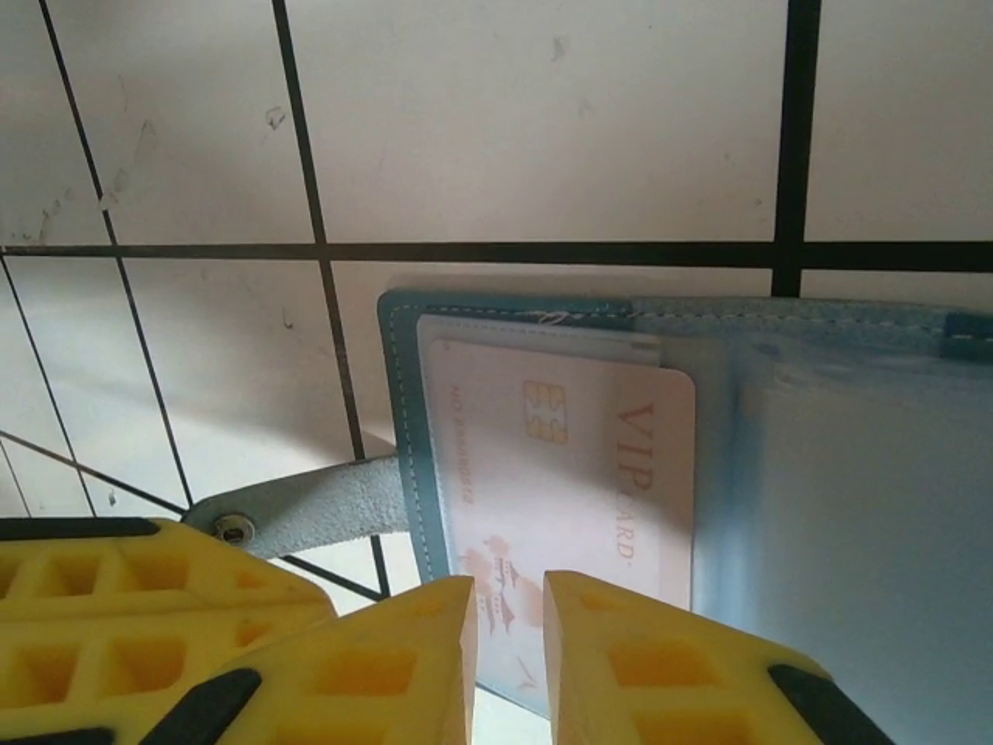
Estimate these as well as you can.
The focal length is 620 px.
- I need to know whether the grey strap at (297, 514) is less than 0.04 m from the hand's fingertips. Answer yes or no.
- no
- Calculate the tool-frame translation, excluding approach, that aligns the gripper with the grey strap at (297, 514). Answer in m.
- To line the gripper up with the grey strap at (297, 514) in its own frame, it should move 0.050 m to the left and 0.022 m down.
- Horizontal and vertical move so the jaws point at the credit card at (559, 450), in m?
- Lining up the fingers on the credit card at (559, 450) means moving them 0.009 m to the right and 0.010 m up.
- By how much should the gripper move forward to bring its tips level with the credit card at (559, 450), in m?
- Ignoring sideways offset, the credit card at (559, 450) is ahead of the fingertips along the approach axis by 0.027 m.
